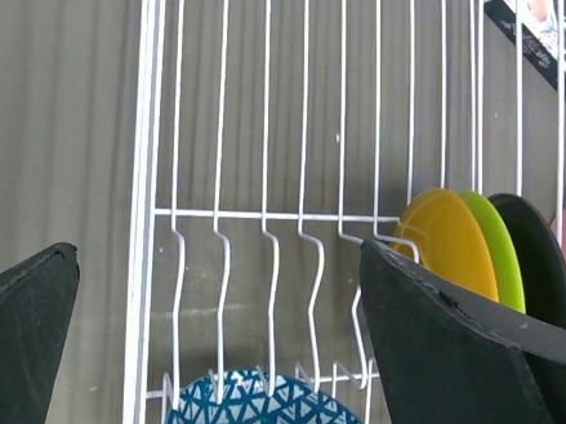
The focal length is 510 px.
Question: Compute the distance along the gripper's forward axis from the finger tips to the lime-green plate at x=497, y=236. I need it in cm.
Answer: 6.8 cm

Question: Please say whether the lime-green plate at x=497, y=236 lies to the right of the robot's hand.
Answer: yes

